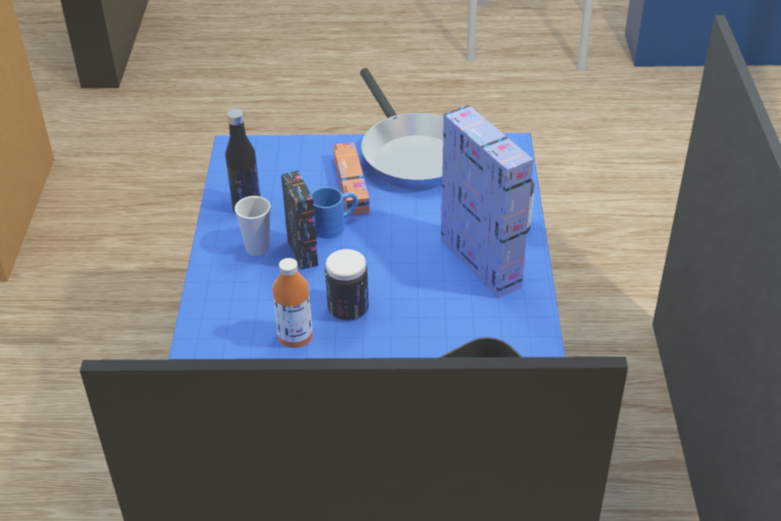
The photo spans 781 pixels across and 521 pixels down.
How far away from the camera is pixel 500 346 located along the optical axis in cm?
193.2

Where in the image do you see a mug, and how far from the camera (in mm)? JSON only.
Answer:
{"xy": [330, 211], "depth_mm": 2163}

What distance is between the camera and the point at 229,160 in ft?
7.153

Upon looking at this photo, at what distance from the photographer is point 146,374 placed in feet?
4.829

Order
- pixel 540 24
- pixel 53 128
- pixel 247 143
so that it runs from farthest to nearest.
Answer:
pixel 540 24, pixel 53 128, pixel 247 143

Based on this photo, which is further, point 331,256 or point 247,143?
point 247,143

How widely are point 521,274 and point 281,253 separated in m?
0.470

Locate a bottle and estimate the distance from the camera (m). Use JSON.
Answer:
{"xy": [240, 160], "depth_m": 2.172}

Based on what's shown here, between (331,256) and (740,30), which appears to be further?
(740,30)

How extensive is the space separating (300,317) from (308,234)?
0.209m

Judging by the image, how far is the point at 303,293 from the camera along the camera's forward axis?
6.281 ft

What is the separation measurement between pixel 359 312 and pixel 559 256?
1.189 metres

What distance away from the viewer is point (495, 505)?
1663 mm

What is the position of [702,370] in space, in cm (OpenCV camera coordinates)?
(67.3, 23.8, 239.7)

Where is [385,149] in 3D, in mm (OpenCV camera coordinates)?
(-12, -242, 2422)

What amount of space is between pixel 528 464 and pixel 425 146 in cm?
100.1

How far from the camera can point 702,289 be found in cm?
239.3

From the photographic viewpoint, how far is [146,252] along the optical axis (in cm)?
311.9

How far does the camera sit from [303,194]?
204.7cm
